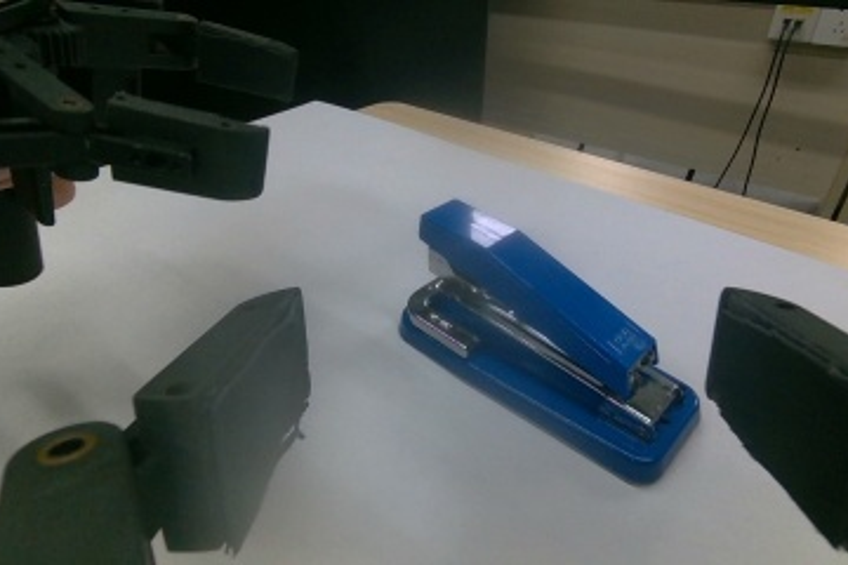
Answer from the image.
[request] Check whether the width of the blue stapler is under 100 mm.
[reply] yes
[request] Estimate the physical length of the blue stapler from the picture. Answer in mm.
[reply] 128 mm
